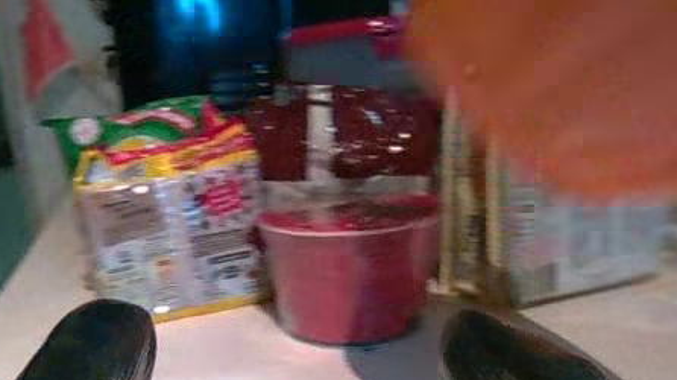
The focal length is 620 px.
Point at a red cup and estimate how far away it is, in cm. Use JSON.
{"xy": [352, 263], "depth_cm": 38.5}
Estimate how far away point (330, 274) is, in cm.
39.3
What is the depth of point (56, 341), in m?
0.08
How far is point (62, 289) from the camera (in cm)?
57.8
